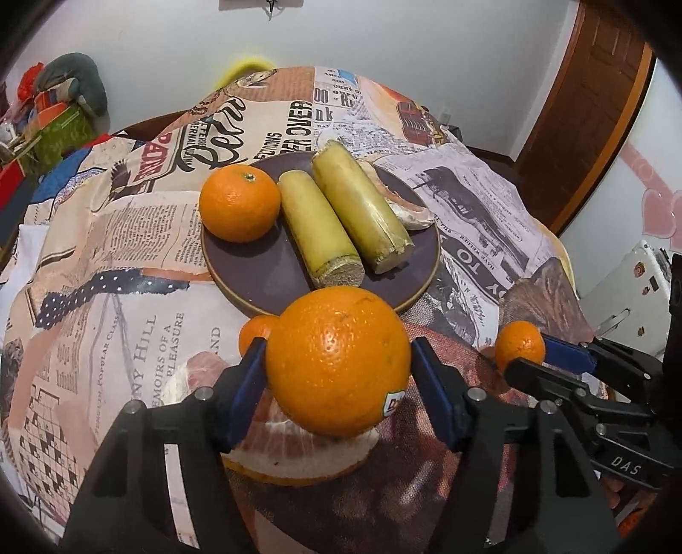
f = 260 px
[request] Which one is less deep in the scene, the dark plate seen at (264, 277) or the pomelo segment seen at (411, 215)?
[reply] dark plate
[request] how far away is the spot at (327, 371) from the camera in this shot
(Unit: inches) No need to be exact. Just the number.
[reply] 3
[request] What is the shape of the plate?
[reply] The plate is round.
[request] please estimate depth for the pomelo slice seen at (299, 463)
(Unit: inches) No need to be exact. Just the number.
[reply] 4
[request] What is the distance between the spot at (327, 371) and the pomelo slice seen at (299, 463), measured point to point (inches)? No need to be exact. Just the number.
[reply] 2
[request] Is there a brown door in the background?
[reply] Yes, there is.
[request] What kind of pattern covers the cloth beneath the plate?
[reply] A newspaper-style print.
